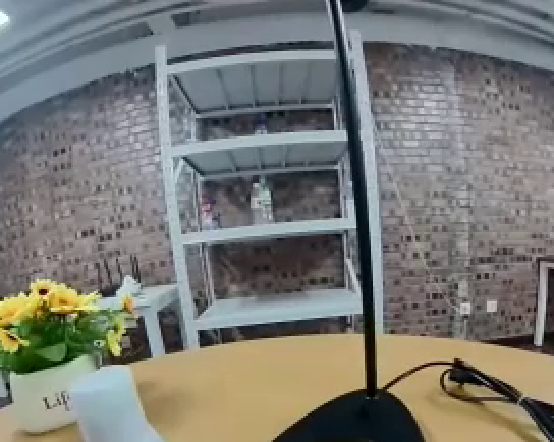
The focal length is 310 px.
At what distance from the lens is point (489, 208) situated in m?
2.150

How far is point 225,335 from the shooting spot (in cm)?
206.8

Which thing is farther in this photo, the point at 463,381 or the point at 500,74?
the point at 500,74

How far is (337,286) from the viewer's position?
82.87 inches

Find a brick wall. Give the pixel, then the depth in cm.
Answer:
(528, 186), 216.3 cm

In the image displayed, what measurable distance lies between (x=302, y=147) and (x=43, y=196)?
81.53 inches

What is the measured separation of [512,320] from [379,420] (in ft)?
8.681

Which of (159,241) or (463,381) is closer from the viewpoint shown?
(463,381)

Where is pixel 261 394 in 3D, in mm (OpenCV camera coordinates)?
(-22, 217, 348)

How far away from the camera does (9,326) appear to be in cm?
28.1

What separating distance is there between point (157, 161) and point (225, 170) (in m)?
0.547

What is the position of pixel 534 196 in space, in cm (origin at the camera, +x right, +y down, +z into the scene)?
(207.8, -34.7, 215.4)

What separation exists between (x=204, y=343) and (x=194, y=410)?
190.5 centimetres

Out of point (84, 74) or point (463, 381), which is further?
point (84, 74)

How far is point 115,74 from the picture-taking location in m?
2.325

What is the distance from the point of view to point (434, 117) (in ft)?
7.287

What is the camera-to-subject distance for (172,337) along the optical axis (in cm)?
212.1

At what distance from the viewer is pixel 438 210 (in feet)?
7.072
